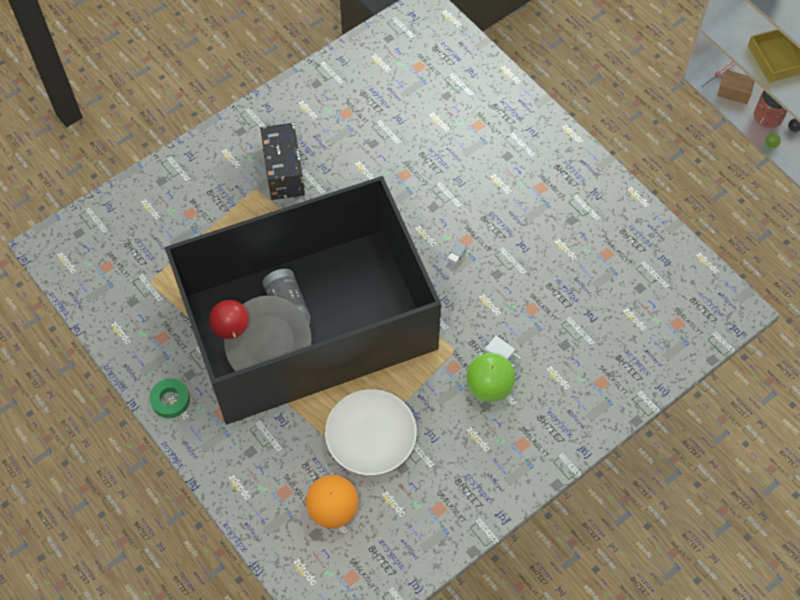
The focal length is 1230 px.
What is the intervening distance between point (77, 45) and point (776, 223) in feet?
6.65

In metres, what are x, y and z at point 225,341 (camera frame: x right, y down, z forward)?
(-0.292, 0.070, 2.067)

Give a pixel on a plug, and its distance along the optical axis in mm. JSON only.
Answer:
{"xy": [457, 252], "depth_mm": 2178}

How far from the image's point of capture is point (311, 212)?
206.8 centimetres

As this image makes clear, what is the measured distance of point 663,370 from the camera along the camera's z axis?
208.8cm

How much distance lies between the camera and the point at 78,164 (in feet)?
11.08

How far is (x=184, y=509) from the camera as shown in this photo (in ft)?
9.60

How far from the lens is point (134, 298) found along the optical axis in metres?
2.15

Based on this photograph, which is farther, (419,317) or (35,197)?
(35,197)

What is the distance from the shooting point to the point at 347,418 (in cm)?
203.7

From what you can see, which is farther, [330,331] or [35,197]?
[35,197]

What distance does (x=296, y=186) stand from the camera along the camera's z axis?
2217 millimetres

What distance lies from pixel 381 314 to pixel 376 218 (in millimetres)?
171

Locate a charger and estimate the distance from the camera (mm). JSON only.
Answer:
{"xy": [501, 349], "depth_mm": 2087}

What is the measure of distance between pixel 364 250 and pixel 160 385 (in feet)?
1.41

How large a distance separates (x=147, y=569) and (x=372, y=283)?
1097 millimetres

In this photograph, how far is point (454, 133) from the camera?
91.04 inches

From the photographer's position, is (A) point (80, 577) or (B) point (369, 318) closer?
(B) point (369, 318)

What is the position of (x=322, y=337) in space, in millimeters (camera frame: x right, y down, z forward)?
(-133, 64, 2112)
